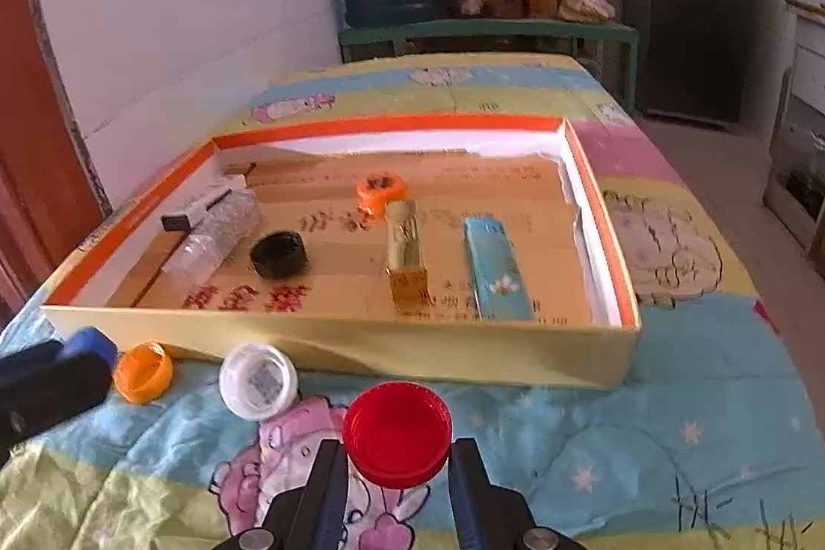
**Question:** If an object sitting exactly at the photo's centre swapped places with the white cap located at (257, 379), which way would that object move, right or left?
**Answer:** left

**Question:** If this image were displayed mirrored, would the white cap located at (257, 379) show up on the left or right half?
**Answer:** right

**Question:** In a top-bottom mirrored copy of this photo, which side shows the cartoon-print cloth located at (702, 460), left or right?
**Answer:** right

